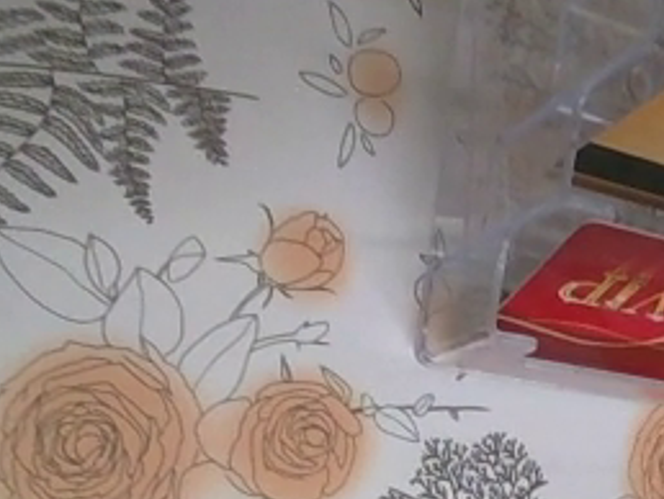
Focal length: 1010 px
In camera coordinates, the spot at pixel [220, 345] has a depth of 21 cm.
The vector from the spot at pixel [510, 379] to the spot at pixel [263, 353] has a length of 6 cm.
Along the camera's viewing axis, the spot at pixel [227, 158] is 21 cm out.
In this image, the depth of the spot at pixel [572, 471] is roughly 24 cm.
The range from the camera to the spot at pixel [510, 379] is 23 cm.
